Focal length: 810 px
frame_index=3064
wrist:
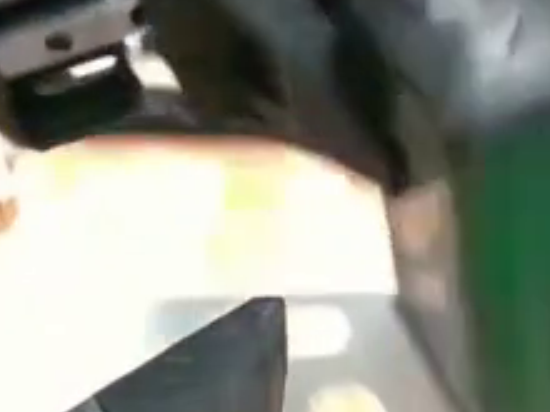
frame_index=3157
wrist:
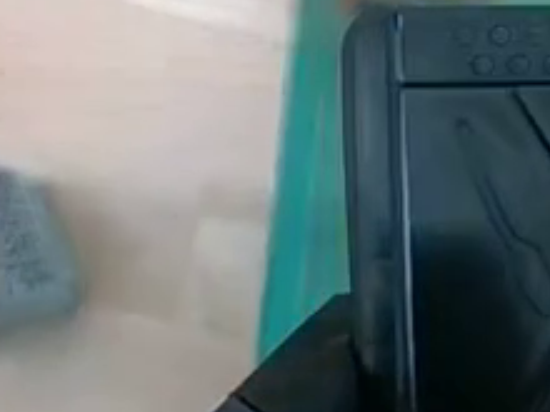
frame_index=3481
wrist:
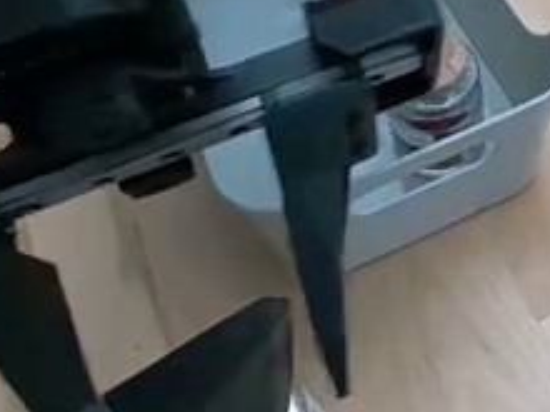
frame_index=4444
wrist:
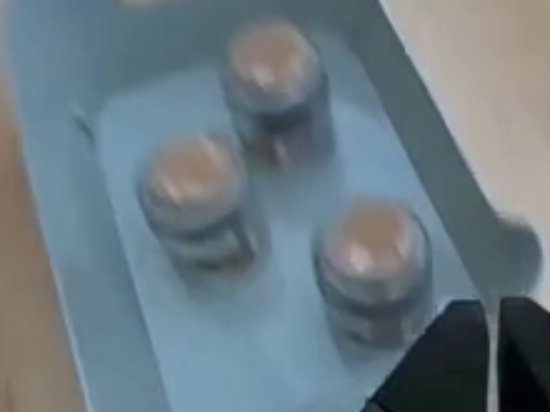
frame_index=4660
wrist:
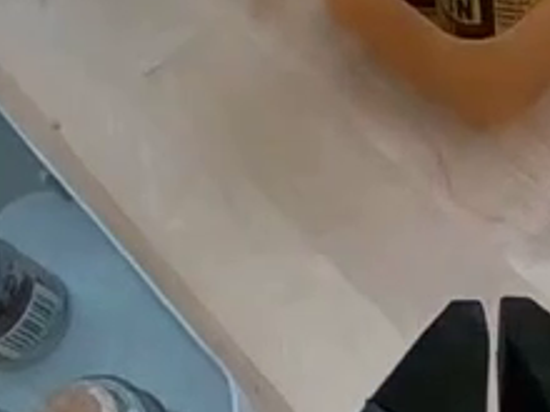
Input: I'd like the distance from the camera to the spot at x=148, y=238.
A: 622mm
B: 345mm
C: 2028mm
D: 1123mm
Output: B: 345mm
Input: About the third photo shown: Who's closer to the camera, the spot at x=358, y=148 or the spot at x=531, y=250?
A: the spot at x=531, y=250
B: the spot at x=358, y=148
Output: B: the spot at x=358, y=148
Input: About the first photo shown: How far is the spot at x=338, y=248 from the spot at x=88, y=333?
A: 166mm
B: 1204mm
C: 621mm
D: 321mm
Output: A: 166mm
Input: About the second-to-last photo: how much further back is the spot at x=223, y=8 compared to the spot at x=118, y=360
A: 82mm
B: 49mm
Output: A: 82mm
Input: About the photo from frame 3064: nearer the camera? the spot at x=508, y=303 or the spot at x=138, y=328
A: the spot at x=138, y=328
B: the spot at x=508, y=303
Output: B: the spot at x=508, y=303
